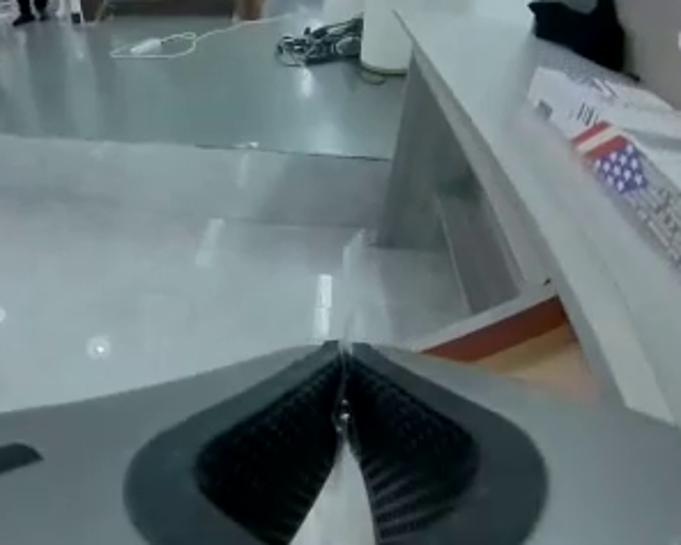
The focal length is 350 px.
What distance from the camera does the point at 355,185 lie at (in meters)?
1.100

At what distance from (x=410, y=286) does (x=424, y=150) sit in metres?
0.454

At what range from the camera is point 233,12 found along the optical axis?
220.1 centimetres

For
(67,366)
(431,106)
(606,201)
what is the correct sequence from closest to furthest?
(606,201) < (431,106) < (67,366)

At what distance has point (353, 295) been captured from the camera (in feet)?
3.588

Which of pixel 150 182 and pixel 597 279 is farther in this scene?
pixel 150 182

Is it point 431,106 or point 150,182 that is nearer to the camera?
point 431,106

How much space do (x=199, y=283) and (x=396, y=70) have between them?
53.66 inches

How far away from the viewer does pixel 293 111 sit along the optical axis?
1195 millimetres

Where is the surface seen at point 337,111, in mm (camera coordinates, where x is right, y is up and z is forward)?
(-15, 613, 1227)

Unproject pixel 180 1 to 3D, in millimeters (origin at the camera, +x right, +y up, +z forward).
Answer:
(-1359, 2135, 2108)

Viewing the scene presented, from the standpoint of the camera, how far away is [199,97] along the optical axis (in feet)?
3.972

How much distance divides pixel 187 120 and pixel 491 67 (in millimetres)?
1077

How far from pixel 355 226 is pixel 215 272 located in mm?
511

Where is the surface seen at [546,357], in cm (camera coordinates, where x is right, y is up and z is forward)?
(17.0, -7.9, 27.4)

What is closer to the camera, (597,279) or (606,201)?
(597,279)

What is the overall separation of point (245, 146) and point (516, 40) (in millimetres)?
820

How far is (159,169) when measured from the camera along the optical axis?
104.5 centimetres

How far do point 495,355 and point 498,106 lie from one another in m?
0.231

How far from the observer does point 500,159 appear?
0.721ft

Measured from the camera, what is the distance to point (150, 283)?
1043 mm

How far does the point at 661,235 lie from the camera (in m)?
0.179

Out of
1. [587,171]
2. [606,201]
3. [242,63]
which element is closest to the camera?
[606,201]
